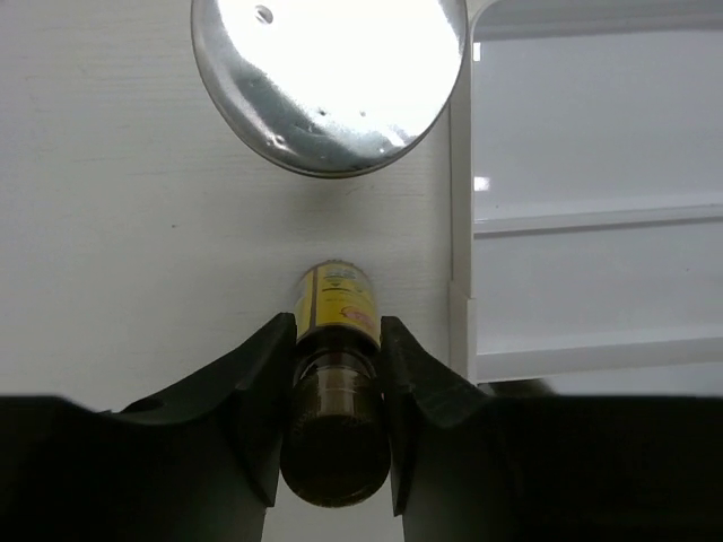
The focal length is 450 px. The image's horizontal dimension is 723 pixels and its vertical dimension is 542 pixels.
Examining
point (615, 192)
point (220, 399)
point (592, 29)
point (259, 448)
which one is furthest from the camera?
point (615, 192)

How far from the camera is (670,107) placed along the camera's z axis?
23.4 centimetres

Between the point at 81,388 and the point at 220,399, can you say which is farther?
the point at 81,388

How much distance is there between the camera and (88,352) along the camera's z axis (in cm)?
25.6

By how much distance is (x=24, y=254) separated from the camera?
24.2cm

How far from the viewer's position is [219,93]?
0.09 meters

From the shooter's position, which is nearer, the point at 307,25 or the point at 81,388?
the point at 307,25

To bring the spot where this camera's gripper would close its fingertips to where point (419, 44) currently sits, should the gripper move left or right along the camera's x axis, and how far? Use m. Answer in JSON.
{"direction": "right", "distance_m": 0.019}

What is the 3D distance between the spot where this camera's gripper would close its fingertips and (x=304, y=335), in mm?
12

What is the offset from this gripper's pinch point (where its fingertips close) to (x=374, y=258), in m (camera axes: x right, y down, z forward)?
(0.017, -0.026, 0.102)

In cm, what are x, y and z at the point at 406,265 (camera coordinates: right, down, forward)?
(3.0, -0.5, 25.3)

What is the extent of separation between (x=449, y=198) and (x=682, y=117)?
0.432 feet

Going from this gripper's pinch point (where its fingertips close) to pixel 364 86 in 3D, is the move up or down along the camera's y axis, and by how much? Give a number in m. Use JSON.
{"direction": "up", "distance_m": 0.056}

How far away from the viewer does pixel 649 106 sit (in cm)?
23.4

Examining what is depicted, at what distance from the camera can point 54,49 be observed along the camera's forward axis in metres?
0.22

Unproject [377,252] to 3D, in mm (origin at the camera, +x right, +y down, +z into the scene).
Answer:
(14, -13, 250)

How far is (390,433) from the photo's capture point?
11.6cm

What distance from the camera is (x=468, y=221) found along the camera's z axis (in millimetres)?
216

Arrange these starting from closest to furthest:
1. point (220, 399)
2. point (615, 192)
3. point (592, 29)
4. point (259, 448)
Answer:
point (220, 399)
point (259, 448)
point (592, 29)
point (615, 192)

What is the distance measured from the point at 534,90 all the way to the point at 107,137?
0.737 ft

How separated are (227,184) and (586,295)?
213 millimetres

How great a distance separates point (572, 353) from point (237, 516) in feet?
0.78

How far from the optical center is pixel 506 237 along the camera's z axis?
24.7 centimetres

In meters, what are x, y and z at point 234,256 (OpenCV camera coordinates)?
(-0.066, -0.010, 0.247)

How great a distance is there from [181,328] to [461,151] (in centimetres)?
18.2
